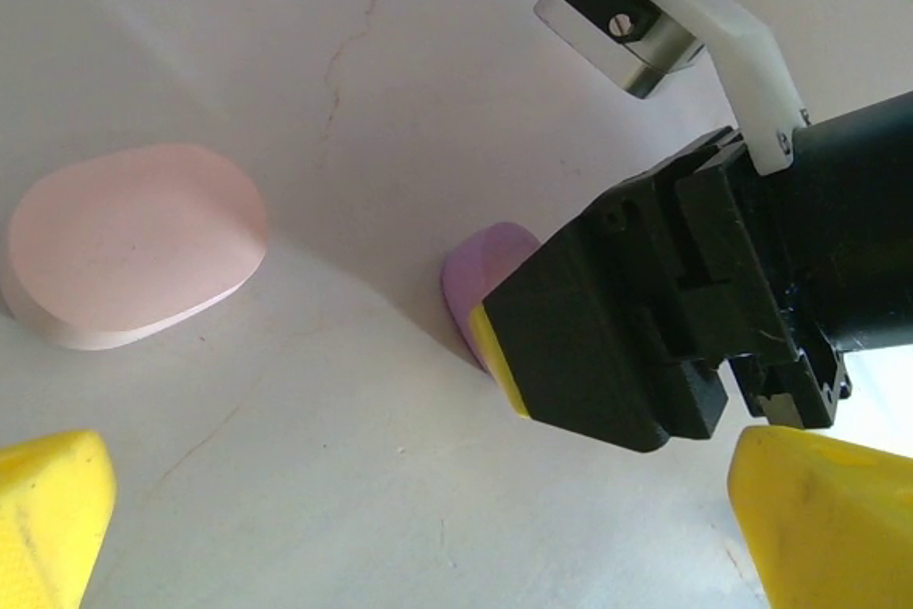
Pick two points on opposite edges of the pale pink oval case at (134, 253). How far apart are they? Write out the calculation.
Real span ~ 4.0 cm
Edge pixels: (96, 158), (164, 326)
Apparent span = sqrt((164 - 96)**2 + (326 - 158)**2) = 181 px
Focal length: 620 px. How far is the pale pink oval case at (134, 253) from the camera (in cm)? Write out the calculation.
Depth = focal length * real span / apparent span = 620 * 4.0 / 181 = 13.7 cm
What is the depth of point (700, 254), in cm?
13.9
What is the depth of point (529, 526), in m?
0.206
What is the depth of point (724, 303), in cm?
13.2
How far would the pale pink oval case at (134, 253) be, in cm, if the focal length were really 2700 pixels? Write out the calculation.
Depth = focal length * real span / apparent span = 2700 * 4.0 / 181 = 59.7 cm
